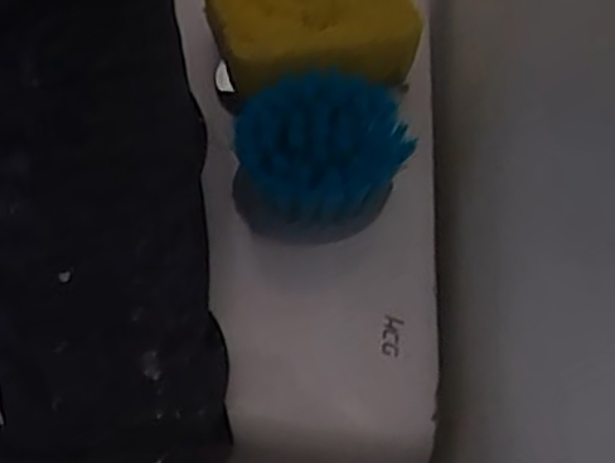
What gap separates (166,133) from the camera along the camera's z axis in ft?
0.985

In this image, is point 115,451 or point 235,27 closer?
point 115,451

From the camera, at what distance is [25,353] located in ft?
0.874

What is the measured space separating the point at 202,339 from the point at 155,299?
24mm

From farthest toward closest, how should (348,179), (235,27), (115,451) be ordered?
(235,27) → (348,179) → (115,451)

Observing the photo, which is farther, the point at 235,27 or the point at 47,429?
the point at 235,27

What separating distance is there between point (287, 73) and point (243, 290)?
93mm

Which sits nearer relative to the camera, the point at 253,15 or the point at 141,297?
the point at 141,297

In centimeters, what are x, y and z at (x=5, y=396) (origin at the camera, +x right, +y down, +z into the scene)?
(-9.9, 5.4, 27.2)

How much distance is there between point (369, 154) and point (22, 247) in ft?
0.410

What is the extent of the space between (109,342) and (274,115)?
10.4 cm

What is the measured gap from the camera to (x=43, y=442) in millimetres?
254

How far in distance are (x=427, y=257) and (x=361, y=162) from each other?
55mm

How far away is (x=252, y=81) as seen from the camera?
1.074ft

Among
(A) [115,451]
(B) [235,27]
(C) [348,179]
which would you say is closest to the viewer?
(A) [115,451]

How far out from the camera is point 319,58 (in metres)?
0.332

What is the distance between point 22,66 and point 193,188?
0.072 m

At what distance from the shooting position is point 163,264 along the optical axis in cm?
27.8

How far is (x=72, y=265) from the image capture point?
26.6 cm

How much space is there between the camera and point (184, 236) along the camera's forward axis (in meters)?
0.294

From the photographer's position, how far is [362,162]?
0.995ft

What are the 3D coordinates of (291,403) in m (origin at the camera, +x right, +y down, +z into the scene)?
(-0.006, 0.068, 0.335)

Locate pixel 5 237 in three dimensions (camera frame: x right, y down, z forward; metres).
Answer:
(-0.101, 0.002, 0.278)
